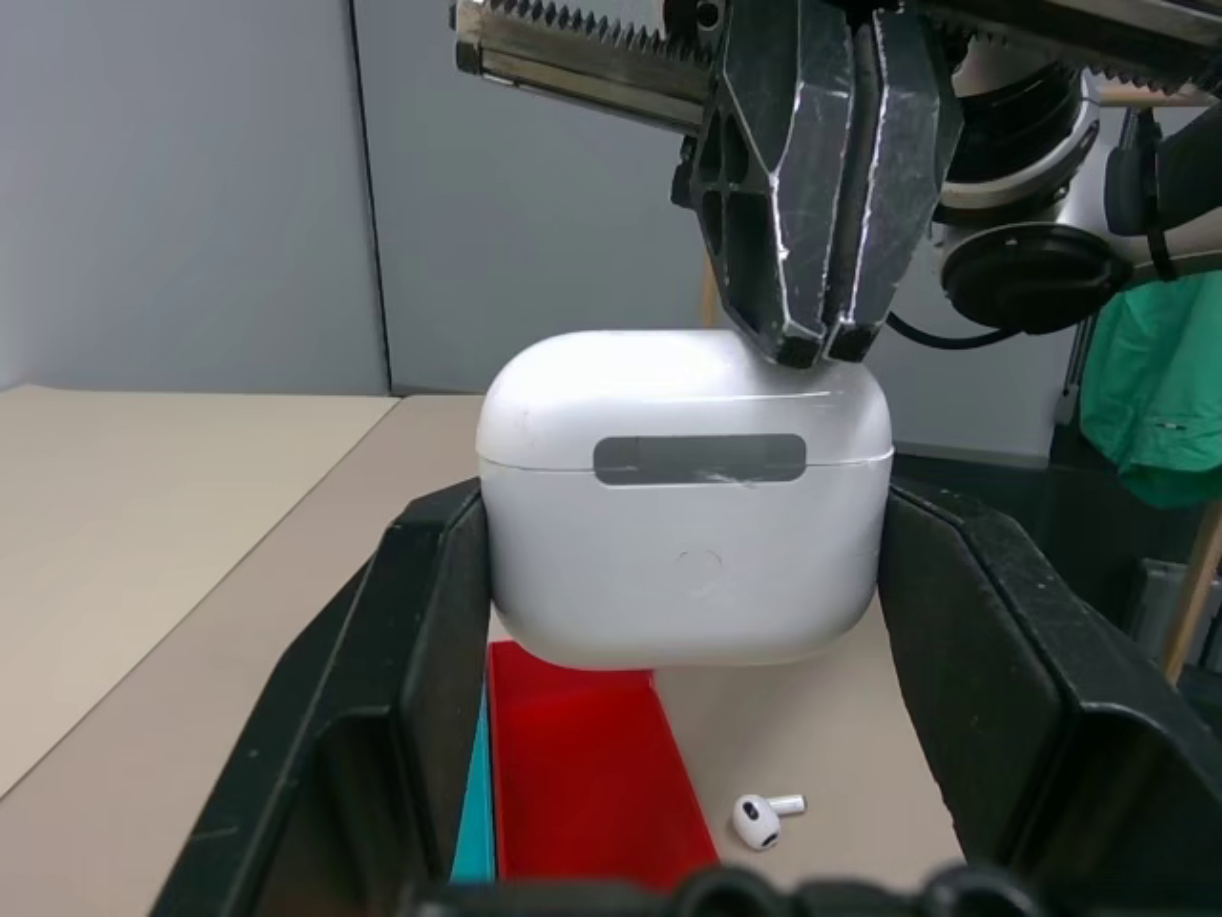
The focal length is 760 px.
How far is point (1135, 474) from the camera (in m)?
0.90
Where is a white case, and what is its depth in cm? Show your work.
Location: (669, 530)
Edge pixels: (485, 504), (884, 492)
Size in the image = √((884 - 485)² + (504 - 492)²) = 399 px
Real size ≈ 4.8 cm
Distance from the camera = focal length × real size / size in the image = 760 × 4.8 / 399 = 9.1 cm
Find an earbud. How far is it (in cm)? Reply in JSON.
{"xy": [757, 816], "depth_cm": 24.2}
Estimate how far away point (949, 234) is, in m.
0.30
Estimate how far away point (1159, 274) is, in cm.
29.0
